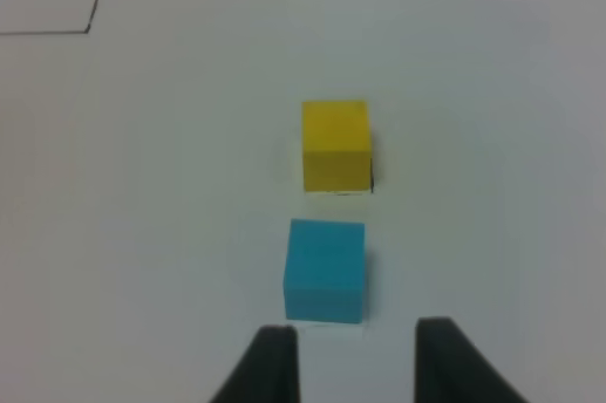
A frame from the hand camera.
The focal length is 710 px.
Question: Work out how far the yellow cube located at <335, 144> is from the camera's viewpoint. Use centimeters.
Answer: It's roughly 41.8 centimeters from the lens.

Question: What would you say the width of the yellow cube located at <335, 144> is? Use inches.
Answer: Looks like 1.6 inches.

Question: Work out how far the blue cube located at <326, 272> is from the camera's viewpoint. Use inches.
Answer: It's roughly 14.4 inches from the lens.

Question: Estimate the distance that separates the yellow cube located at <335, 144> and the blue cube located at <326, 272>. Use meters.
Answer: Approximately 0.086 meters.

